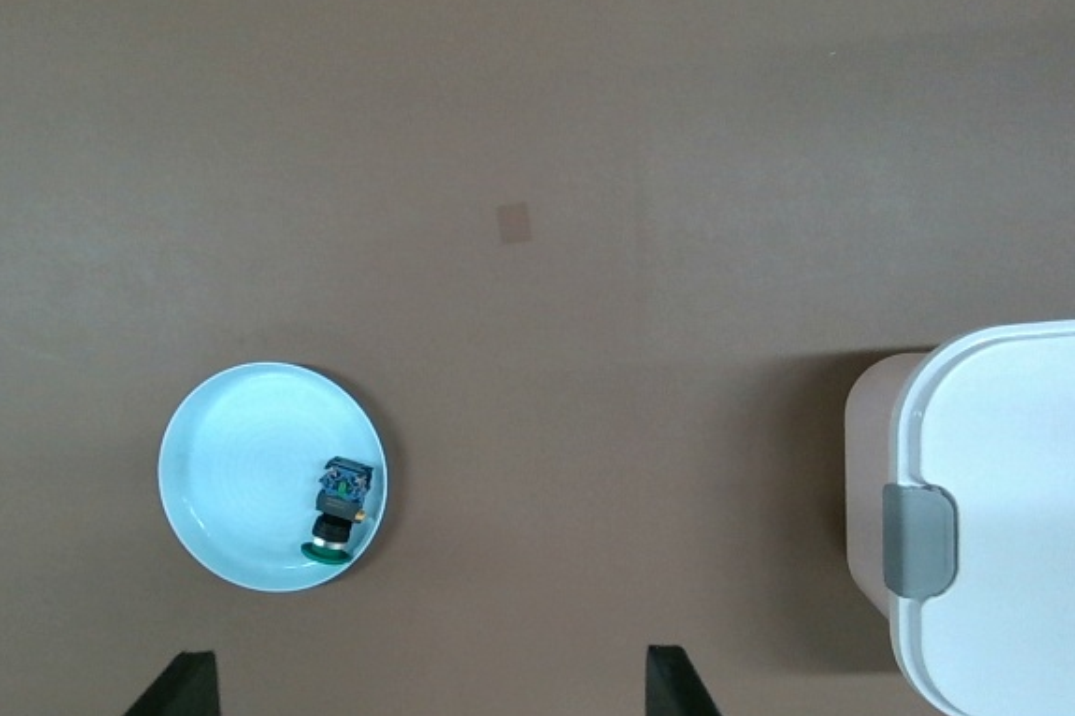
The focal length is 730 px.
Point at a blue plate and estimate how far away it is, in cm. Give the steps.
Pixel: (249, 440)
Edges: (159, 477), (386, 477)
Apparent span = 386 − 159 = 227 px
True span ≈ 18.3 cm
Depth = focal length × true span / apparent span = 730 × 18.3 / 227 = 58.9 cm
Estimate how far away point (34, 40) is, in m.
0.57
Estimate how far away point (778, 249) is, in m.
0.55
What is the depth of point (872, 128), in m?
0.53
